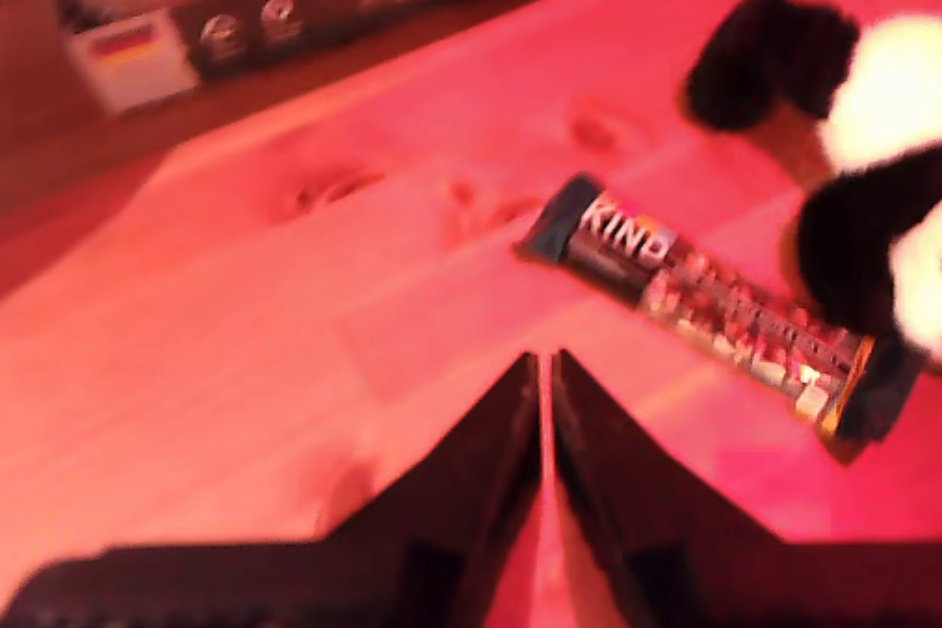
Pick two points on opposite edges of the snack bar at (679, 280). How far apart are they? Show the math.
Real size ≈ 15.9 cm
Edges: (552, 199), (897, 420)
Apparent size = √((897 - 552)² + (420 - 199)²) = 410 px
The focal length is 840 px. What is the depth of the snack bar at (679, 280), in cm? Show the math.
Depth = focal length · real size / apparent size = 840 · 15.9 / 410 = 32.6 cm
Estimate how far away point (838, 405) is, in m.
0.319
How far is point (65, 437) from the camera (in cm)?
31.7
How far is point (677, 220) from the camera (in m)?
0.374
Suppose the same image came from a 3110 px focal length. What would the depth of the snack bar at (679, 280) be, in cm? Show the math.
Depth = focal length · real size / apparent size = 3110 · 15.9 / 410 = 120.6 cm
